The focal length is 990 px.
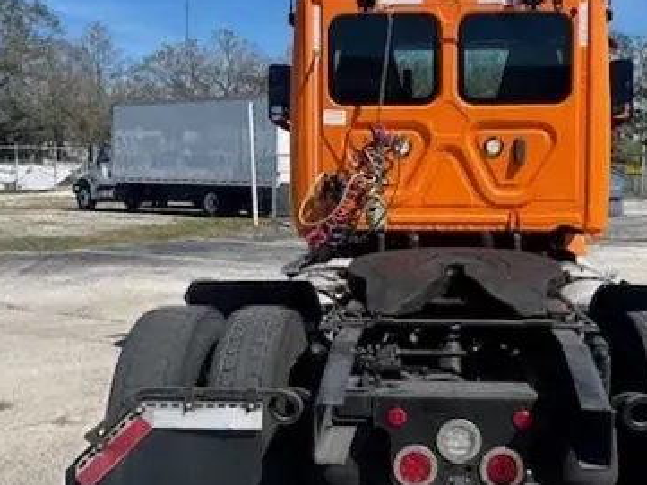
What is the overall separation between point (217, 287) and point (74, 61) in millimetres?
65090

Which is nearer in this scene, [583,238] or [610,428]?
[610,428]

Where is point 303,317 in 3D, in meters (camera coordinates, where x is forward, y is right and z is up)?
(4.91, -0.09, -0.37)

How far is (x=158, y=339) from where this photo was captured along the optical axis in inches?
157

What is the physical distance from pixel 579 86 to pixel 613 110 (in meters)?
0.44

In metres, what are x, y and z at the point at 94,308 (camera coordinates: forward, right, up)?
(12.21, -2.73, -0.79)

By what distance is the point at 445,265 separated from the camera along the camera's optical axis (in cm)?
443

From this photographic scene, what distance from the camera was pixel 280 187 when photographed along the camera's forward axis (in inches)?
1159

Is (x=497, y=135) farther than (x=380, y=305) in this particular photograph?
Yes

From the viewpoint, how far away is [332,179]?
18.1 feet

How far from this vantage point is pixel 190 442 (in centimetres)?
345

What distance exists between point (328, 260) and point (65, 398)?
2906 millimetres

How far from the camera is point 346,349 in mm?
3806

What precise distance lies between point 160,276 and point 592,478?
12.6m

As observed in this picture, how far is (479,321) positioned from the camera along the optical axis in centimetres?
397

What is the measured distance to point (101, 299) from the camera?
12.9 m

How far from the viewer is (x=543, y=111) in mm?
5364

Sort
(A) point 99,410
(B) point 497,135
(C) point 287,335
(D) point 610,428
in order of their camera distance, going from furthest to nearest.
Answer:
(A) point 99,410 > (B) point 497,135 > (C) point 287,335 > (D) point 610,428

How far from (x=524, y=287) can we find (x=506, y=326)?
322 mm

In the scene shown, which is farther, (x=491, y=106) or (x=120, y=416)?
(x=491, y=106)

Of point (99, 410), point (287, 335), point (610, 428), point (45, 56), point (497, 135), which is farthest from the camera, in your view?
point (45, 56)

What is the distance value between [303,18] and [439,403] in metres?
2.93

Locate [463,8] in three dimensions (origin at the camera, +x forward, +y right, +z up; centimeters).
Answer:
(542, 78, 131)
